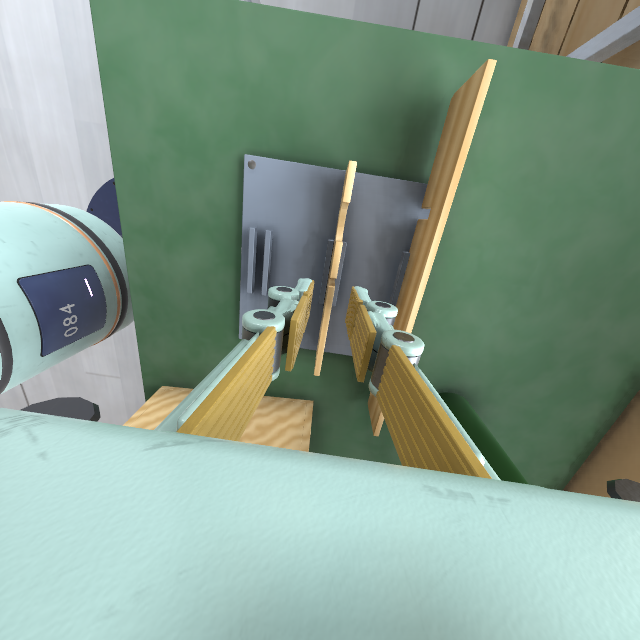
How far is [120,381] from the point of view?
4.466ft

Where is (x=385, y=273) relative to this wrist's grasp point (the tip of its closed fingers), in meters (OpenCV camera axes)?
(0.064, -0.043, 0.081)

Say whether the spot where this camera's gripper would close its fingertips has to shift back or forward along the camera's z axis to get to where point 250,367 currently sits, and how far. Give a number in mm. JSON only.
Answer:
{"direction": "back", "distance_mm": 109}

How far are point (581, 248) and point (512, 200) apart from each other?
3.76 inches

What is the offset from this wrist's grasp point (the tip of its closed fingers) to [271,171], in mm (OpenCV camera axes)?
(-55, -137, 49)

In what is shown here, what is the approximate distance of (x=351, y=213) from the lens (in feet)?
0.851

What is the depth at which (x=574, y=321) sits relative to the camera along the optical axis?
0.300 meters

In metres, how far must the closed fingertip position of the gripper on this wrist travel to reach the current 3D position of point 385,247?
0.116

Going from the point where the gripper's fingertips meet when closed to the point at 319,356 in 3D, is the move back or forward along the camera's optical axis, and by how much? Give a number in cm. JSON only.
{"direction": "forward", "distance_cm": 6.0}

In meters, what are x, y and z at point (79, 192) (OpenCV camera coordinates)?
(-0.961, -0.509, 1.017)

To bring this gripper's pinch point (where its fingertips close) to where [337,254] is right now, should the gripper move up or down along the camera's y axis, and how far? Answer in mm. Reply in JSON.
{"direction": "up", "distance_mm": 49}

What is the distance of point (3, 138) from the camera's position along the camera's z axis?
958 millimetres

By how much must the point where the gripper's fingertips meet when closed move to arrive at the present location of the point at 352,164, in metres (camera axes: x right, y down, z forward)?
(0.017, -0.111, -0.005)

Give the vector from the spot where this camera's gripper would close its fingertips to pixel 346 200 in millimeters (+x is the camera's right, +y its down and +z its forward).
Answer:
(14, -88, 5)

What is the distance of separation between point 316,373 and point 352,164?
19.2 centimetres

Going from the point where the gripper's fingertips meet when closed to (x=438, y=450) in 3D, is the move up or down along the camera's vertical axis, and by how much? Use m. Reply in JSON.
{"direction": "down", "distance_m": 0.046}

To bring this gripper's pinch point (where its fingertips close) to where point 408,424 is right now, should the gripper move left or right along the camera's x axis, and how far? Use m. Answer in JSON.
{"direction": "right", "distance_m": 0.025}

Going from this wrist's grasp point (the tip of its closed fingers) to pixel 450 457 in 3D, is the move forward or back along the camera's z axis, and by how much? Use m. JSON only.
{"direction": "back", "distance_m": 0.131}

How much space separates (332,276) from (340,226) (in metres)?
0.050

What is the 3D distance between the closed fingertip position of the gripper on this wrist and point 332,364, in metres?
0.152
